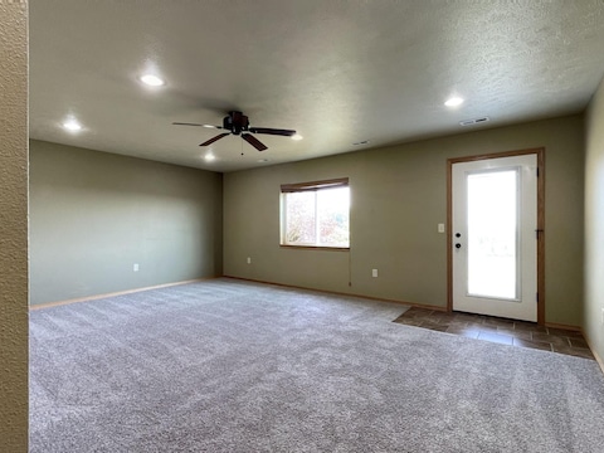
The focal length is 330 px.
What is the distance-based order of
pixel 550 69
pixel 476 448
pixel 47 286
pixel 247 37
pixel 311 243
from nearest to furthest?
pixel 476 448
pixel 247 37
pixel 550 69
pixel 47 286
pixel 311 243

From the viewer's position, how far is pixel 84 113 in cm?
347

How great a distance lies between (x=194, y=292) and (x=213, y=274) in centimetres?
155

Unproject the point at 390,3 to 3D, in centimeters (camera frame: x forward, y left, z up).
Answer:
(184, -49, 123)

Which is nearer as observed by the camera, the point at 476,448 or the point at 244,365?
the point at 476,448

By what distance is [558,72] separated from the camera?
2.64 metres

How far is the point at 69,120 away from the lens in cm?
367

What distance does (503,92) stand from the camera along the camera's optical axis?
119 inches

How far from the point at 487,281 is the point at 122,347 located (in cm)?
413

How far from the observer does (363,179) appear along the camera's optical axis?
5.27 metres

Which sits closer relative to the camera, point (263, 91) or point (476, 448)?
point (476, 448)

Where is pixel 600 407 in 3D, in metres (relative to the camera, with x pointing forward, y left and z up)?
(2.12, -1.87, -1.13)

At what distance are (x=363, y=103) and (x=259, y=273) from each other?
4.23m

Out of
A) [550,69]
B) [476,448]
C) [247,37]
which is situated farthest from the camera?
[550,69]

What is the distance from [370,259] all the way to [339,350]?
93.6 inches

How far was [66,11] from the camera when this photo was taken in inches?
73.4

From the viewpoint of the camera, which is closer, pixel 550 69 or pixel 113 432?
pixel 113 432

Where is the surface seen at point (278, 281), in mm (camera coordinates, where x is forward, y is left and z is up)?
(6333, 447, -1044)

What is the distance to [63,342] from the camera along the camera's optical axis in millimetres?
3136

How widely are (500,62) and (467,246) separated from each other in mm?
2389

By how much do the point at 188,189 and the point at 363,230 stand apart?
352 cm

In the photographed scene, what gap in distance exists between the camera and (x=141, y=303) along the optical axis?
186 inches

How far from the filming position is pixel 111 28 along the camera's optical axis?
2013 mm
